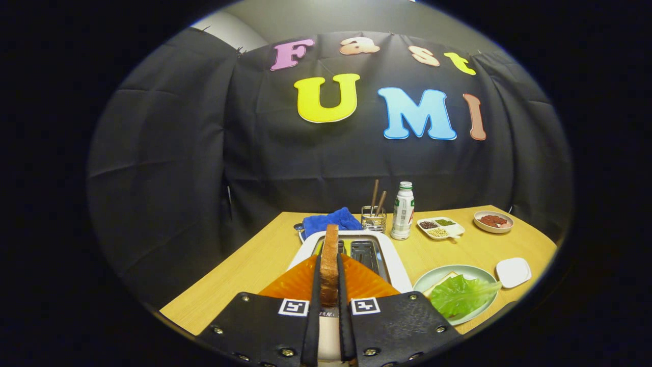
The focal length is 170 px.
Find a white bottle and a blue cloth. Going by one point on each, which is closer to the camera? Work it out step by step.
White bottle: pixel (404, 204), depth ≈ 45.7 cm
Blue cloth: pixel (316, 222), depth ≈ 51.4 cm
Compare the depths: 45.7 < 51.4
Answer: white bottle
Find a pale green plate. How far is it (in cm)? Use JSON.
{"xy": [426, 279], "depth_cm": 25.9}
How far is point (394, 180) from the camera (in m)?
0.69
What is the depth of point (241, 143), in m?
0.76
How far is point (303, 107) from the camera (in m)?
0.68
